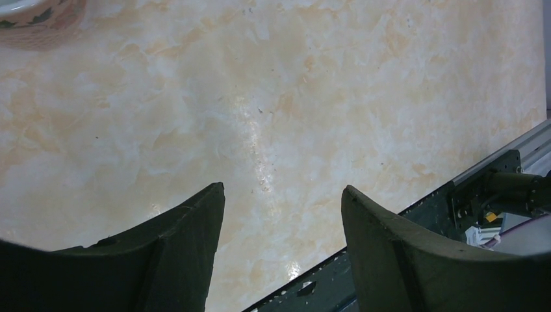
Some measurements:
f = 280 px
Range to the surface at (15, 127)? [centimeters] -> Maybe 18 cm.
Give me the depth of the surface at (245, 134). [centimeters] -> Maybe 26 cm.
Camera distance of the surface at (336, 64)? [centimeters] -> I'd estimate 30 cm.
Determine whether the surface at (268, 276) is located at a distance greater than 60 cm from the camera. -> Nope.
